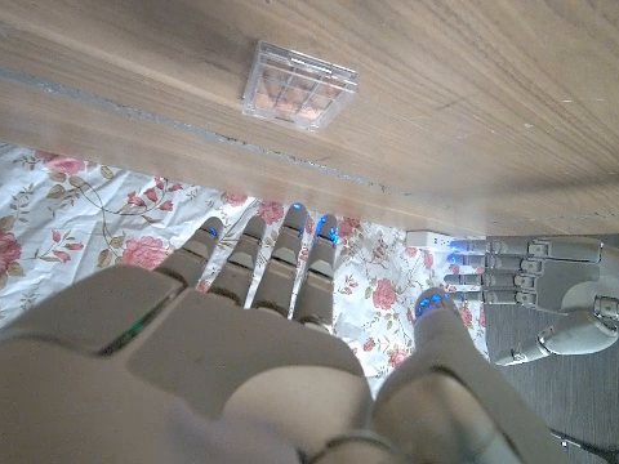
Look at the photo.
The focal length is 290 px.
Find out if the spot at pixel (610,154) is farther than 0.2 meters from the camera
Format: JSON
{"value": true}
Checking: how far is the spot at pixel (392,111) from my camera right now (metres)? Format: JSON
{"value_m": 0.245}
For the spot at pixel (489,41) and the spot at pixel (613,429), whose distance to the camera is larger? Format: JSON
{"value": "spot at pixel (613,429)"}
Which sits further from the lens, the spot at pixel (255,66) or the spot at pixel (404,324)? Format: JSON
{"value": "spot at pixel (404,324)"}
Estimate how far from the lens the spot at pixel (284,65) is. (in metres) Format: JSON
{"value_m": 0.190}
